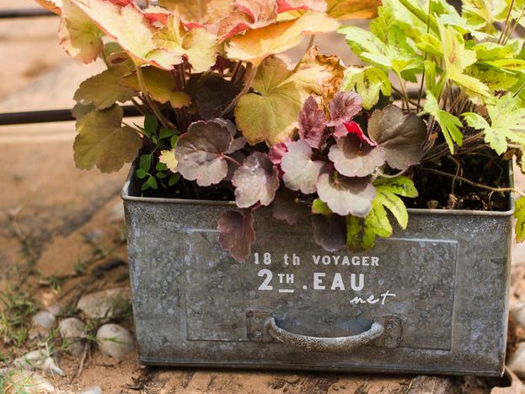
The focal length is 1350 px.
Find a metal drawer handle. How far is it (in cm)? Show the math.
Position in the image: (321, 341)
Endpoints: (265, 331), (378, 337)
Apparent size = sqrt((378 - 265)^2 + (337 - 331)^2) = 113 px
Actual size: about 8.7 cm
Distance from the camera = focal length * actual size / apparent size = 1350 * 8.7 / 113 = 103.9 cm
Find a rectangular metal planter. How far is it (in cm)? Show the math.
Position in the image: (321, 294)
Endpoints: (132, 284), (506, 301)
Apparent size = sqrt((506 - 132)^2 + (301 - 284)^2) = 374 px
Actual size: about 29.1 cm
Distance from the camera = focal length * actual size / apparent size = 1350 * 29.1 / 374 = 105.0 cm
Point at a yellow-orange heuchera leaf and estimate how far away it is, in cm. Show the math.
Position in the image: (278, 36)
Endpoints: (226, 54), (336, 19)
Apparent size = sqrt((336 - 226)^2 + (54 - 19)^2) = 115 px
Actual size: about 8.5 cm
Distance from the camera = focal length * actual size / apparent size = 1350 * 8.5 / 115 = 99.8 cm
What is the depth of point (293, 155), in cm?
98.1
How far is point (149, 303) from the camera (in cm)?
106.2
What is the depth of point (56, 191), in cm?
139.9
